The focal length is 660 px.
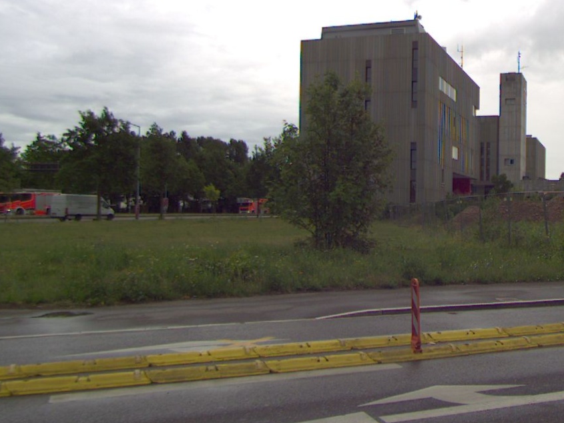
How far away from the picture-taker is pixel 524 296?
1054 cm

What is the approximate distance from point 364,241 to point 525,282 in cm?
817

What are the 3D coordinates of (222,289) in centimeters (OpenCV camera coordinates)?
(-95, 125, 1151)

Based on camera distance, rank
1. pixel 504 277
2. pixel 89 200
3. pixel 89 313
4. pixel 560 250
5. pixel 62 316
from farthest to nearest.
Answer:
pixel 89 200 > pixel 560 250 > pixel 504 277 > pixel 62 316 > pixel 89 313

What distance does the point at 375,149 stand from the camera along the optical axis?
744 inches

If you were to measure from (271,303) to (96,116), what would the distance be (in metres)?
61.0

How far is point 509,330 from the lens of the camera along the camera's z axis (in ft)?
25.2

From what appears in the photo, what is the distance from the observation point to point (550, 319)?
28.5ft

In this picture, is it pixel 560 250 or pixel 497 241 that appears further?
pixel 497 241

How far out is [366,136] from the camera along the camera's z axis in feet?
62.8

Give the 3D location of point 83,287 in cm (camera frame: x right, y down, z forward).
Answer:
(-300, 113, 1113)

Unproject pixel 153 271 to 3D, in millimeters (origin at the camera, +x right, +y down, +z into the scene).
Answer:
(-2121, 985, 11992)

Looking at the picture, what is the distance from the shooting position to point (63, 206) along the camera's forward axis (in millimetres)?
67660

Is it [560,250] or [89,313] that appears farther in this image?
[560,250]

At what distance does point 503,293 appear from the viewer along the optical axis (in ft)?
36.0

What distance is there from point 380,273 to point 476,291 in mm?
2049

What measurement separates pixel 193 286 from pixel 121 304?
4.37ft

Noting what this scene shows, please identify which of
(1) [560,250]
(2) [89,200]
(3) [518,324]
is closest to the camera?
(3) [518,324]

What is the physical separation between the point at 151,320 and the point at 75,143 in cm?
6047

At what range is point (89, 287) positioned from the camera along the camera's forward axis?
11.1 metres

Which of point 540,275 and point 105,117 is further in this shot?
point 105,117

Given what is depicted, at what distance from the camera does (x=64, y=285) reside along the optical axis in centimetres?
1136

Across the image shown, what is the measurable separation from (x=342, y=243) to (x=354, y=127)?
326cm
